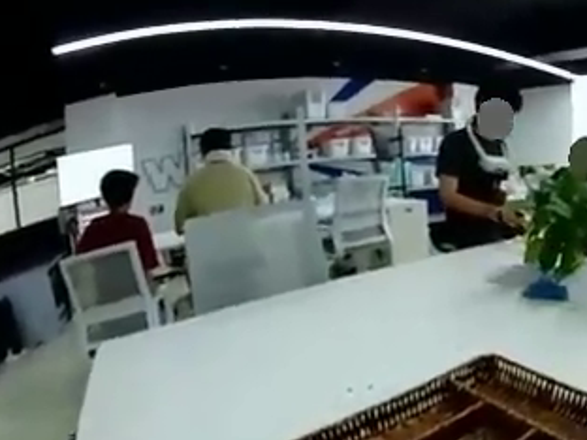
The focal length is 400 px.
The distance from the surface at (407, 66) to the surface at (554, 121) is 2.32 meters.
The estimated depth of the surface at (407, 66) from the camera is 5.03 meters.
The surface at (390, 14) sits 3.66 meters from the camera.
The nearer to the camera, of the surface at (557, 108) and the surface at (392, 369), is the surface at (392, 369).
